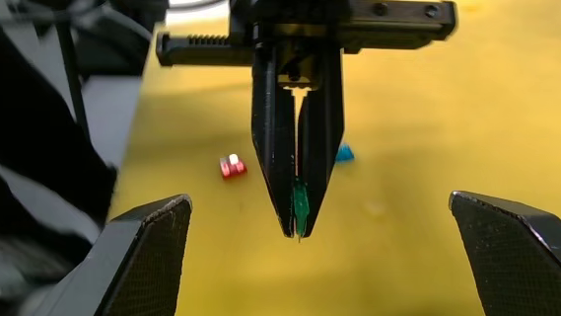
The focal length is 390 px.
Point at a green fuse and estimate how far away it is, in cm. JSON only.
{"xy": [301, 202], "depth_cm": 13.1}
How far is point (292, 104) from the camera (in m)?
0.144
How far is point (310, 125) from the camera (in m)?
0.142
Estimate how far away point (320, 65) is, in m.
0.152
